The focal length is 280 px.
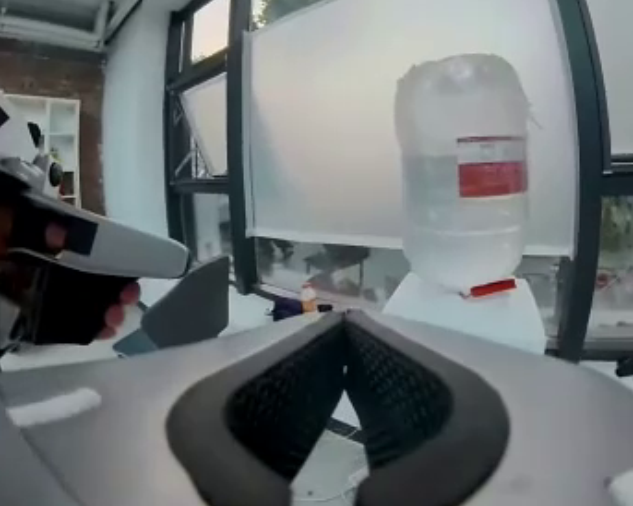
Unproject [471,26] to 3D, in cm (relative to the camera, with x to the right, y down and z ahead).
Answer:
(57.0, -80.4, 69.9)

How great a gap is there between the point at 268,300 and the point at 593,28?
1906 mm

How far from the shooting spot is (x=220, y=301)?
1206 mm

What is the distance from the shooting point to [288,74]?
4.043 feet

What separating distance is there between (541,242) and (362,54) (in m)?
1.061

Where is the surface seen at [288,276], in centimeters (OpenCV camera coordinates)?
(-15.9, 13.5, 165.4)

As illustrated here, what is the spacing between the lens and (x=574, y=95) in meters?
0.555

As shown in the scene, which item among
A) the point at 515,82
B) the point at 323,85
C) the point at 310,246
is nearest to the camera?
the point at 515,82

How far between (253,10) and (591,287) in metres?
2.141

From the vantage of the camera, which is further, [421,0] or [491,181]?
[421,0]

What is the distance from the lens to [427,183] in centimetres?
43.7

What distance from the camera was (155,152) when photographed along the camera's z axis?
1.923 m

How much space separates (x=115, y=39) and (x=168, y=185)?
153.9 centimetres

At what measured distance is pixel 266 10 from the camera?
119.8 centimetres

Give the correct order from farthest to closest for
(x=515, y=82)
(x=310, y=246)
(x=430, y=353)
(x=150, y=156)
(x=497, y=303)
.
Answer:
(x=150, y=156) → (x=310, y=246) → (x=497, y=303) → (x=515, y=82) → (x=430, y=353)

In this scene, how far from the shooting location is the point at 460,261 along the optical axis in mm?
454

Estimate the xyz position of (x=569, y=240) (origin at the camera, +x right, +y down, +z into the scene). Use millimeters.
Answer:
(878, 13, 768)

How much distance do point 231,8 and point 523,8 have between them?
1568 mm

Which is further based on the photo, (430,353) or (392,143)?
(392,143)

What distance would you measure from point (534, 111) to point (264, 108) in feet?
4.263

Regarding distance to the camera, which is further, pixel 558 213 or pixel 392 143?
pixel 392 143

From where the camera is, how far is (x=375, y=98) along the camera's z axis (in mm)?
1021

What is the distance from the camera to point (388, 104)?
0.998 meters
